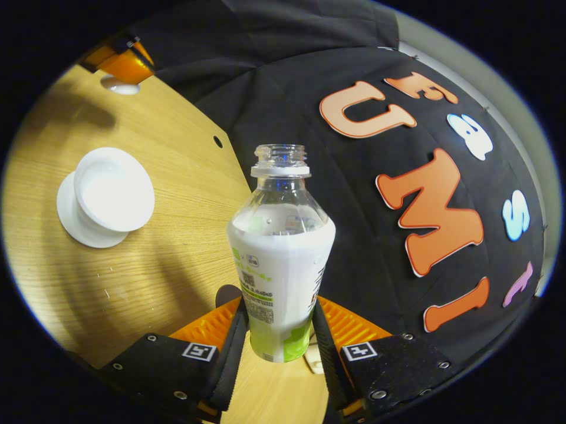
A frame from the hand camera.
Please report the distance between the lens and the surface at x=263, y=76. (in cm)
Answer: 52.3
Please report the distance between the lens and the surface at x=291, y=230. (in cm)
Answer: 8.3
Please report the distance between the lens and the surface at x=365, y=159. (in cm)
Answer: 48.7
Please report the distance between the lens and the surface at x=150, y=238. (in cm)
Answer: 20.7
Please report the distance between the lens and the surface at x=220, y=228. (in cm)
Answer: 37.9
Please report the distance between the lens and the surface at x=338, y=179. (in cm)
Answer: 51.2
